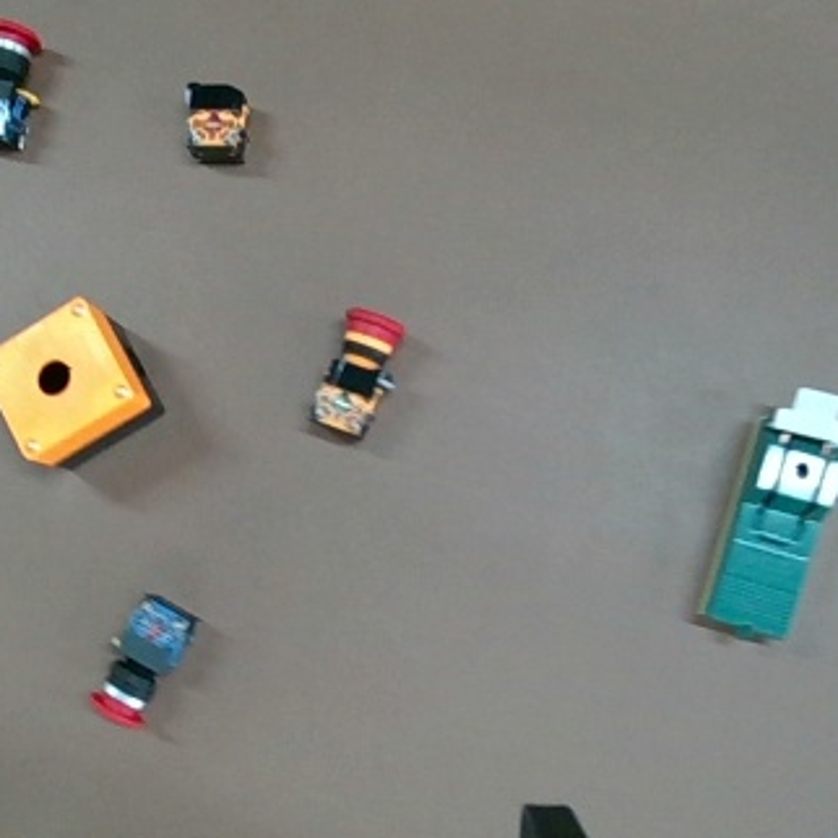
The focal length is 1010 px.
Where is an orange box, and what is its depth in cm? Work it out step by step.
Position in the image: (71, 389)
Edge pixels: (6, 419), (131, 350)
Apparent span = √((131 − 6)² + (419 − 350)²) = 143 px
Real span ≈ 8.6 cm
Distance from the camera = focal length × real span ÷ apparent span = 1010 × 8.6 ÷ 143 = 60.7 cm
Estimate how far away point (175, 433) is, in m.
0.656
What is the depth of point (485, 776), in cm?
60.3
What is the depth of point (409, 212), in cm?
64.1
